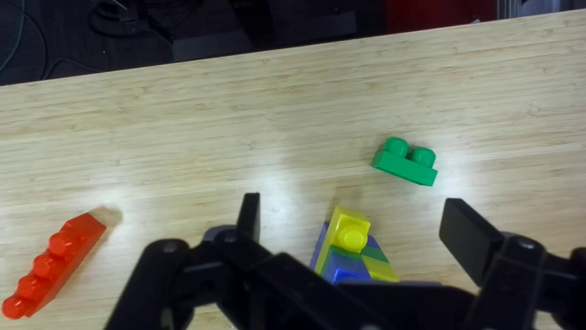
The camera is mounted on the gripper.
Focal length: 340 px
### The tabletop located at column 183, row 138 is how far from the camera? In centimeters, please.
around 40.8 centimeters

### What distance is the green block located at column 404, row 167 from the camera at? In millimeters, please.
around 375 millimeters

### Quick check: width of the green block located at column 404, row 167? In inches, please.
around 2.8 inches

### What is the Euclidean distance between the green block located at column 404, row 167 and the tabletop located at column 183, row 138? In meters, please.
around 0.262 meters

